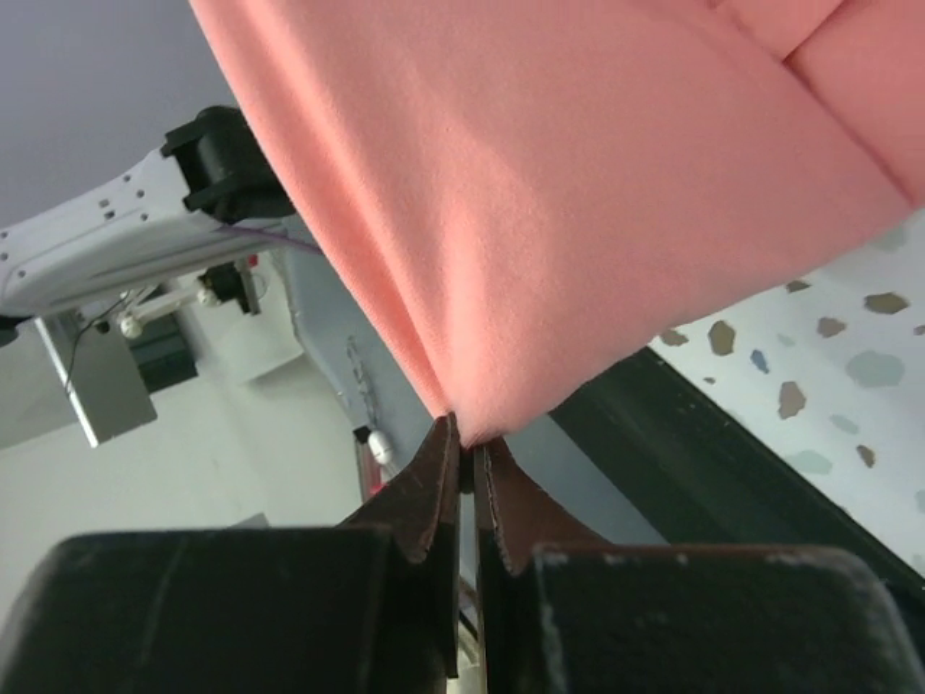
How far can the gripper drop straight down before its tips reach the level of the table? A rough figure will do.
~16 centimeters

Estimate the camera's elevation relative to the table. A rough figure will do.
~22 centimeters

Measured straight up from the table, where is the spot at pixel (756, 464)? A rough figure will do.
~0 centimeters

